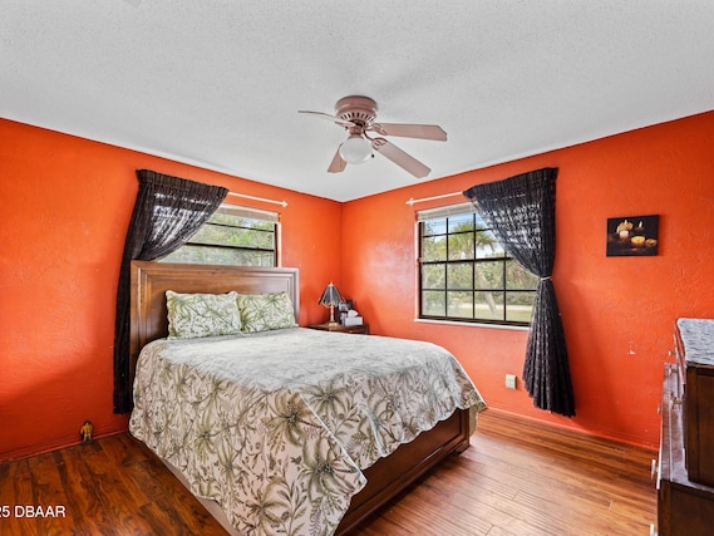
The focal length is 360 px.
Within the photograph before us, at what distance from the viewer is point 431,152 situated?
10.1 ft

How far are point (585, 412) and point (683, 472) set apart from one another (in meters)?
2.20

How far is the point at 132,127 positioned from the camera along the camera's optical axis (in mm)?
2644

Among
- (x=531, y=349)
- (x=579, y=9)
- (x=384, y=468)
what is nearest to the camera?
(x=579, y=9)

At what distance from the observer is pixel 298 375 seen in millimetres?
1830

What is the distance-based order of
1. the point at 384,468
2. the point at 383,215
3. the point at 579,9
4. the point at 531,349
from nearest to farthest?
1. the point at 579,9
2. the point at 384,468
3. the point at 531,349
4. the point at 383,215

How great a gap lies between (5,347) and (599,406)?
4357 millimetres

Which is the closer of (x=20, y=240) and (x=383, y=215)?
(x=20, y=240)

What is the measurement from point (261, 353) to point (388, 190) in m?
2.66

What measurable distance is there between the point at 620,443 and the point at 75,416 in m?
4.12

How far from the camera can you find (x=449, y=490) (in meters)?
2.12

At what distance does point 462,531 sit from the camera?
177 cm

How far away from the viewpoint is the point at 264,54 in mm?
1782

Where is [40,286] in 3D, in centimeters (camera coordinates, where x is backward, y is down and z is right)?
(-265, 14, -229)

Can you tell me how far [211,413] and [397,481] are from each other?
43.2 inches

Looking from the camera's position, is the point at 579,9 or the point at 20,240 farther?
the point at 20,240

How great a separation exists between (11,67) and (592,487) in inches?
158

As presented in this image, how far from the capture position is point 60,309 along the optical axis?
2732mm

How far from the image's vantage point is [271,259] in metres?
4.17

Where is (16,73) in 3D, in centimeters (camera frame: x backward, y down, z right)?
(-198, -105, -184)

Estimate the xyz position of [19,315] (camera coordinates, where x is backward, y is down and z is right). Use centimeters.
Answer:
(-256, 33, -236)

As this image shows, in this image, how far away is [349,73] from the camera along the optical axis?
1.91 m

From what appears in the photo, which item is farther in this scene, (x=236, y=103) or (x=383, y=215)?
(x=383, y=215)
